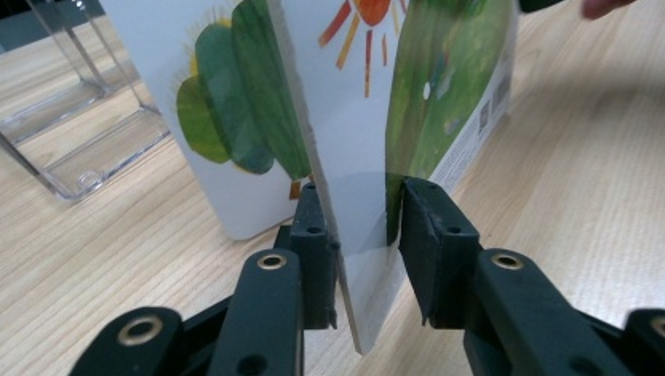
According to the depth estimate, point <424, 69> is 93mm from the camera.
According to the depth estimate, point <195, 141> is 135mm from the camera.
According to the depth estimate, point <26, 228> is 190mm from the camera.
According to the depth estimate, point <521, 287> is 60mm from the camera.
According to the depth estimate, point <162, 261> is 166mm from the camera.
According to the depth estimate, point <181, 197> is 194mm from the camera.
